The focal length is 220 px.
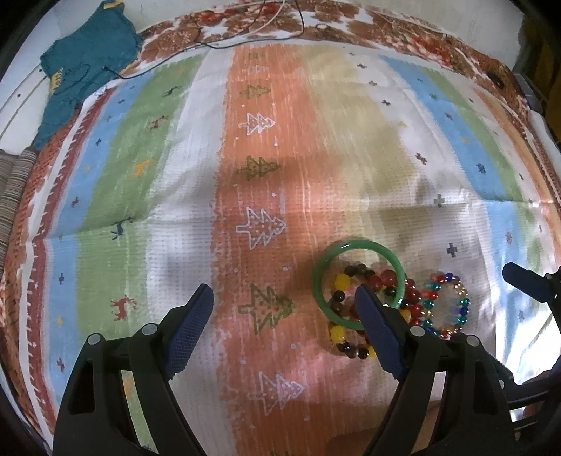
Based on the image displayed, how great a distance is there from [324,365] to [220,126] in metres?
0.266

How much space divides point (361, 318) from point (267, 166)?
163 mm

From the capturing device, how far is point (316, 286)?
164 millimetres

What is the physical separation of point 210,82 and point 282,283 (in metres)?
0.312

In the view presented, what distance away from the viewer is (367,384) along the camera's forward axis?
135mm

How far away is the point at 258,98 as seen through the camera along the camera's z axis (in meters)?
0.245

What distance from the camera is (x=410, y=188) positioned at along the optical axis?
0.196 m

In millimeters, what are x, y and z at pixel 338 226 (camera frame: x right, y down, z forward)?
(47, -4, 185)

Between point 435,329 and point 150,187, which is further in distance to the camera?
point 150,187

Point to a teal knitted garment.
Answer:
(83, 67)

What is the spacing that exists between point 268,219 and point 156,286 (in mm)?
116

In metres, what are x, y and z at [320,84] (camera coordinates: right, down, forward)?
(0.053, -0.217, 0.262)

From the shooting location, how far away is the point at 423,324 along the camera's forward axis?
151mm

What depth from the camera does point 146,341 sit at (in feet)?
0.199

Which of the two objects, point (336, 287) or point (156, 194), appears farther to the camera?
point (156, 194)

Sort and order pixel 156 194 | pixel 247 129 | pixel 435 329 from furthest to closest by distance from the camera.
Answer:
1. pixel 247 129
2. pixel 156 194
3. pixel 435 329

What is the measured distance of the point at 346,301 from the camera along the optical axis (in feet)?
0.531

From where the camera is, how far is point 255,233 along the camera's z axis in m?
0.181
